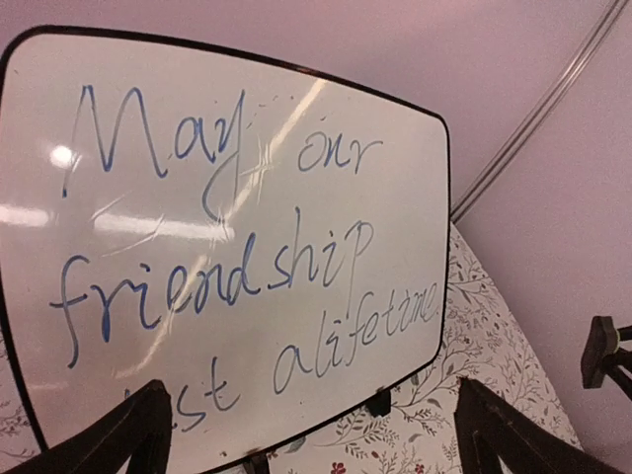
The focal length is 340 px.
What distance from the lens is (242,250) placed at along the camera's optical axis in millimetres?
211

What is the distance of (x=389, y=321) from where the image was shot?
1.029 ft

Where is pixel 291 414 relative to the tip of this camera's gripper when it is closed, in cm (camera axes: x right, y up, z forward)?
(-1.7, -9.4, 15.0)

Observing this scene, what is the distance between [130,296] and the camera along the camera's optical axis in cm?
16.7

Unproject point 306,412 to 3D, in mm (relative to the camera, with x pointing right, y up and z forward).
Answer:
(-5, -150, 254)

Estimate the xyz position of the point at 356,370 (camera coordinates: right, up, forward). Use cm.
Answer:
(4.0, -12.6, 28.9)

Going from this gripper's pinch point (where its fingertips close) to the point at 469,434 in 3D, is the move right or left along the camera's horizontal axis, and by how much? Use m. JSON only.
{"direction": "right", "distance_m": 0.047}

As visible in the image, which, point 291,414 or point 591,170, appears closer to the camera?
point 291,414

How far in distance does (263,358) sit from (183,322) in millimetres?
67

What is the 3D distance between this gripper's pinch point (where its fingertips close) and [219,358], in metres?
0.129

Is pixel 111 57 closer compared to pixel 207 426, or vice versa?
pixel 111 57

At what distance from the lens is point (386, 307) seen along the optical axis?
1.016 ft

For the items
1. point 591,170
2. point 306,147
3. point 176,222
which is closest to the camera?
point 176,222

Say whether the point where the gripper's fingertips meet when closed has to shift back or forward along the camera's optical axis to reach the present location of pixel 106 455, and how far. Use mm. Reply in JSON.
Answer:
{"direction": "back", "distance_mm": 38}

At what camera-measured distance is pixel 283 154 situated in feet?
0.739

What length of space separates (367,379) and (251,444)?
0.427 ft

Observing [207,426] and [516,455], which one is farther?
[207,426]

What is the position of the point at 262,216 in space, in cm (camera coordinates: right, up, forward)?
(-3.3, 1.0, 21.8)

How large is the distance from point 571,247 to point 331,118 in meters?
0.641

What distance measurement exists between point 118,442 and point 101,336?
4.63 inches

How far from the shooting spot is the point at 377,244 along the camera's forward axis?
29.3cm

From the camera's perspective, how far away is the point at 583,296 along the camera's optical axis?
0.537 meters

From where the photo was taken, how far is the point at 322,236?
25.2 centimetres

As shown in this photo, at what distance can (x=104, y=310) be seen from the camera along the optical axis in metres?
0.157

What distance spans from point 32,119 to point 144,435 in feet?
0.517

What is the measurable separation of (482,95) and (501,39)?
121mm

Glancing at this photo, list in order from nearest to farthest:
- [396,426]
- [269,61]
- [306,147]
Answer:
[269,61]
[306,147]
[396,426]
